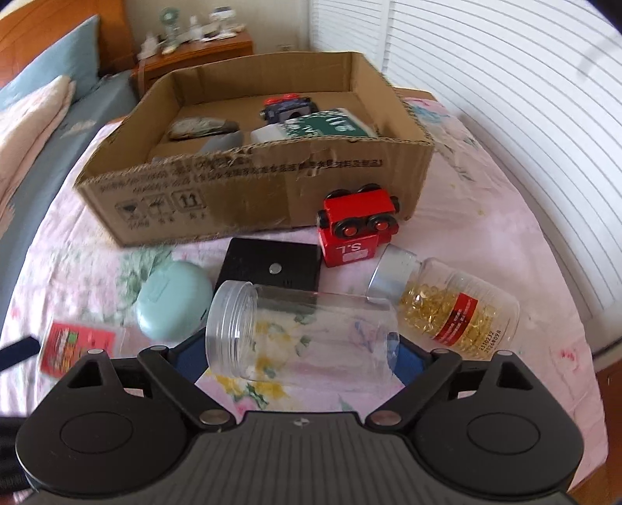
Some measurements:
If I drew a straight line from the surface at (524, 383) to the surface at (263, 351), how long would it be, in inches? ~3.8 inches
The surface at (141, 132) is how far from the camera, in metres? Depth: 0.240 metres.
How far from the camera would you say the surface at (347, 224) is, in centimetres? 16.9 centimetres or so.
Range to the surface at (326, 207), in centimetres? Looks like 17.7 centimetres.
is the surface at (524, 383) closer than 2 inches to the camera no
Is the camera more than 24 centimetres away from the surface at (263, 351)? no
